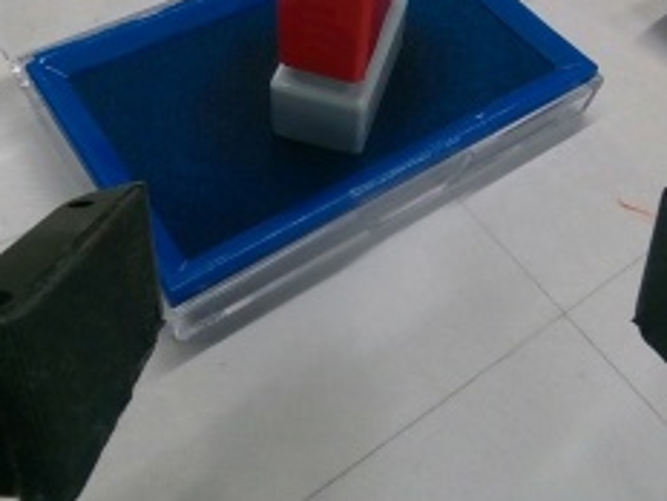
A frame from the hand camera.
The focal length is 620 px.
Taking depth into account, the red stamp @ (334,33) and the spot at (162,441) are 9.3 cm apart.
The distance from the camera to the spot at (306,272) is 15.3 cm.
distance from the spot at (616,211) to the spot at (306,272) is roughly 8.6 cm
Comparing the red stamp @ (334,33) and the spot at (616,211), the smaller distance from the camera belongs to the red stamp @ (334,33).
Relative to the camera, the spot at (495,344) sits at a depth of 14.5 cm.
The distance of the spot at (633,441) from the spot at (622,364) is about 1.8 cm.
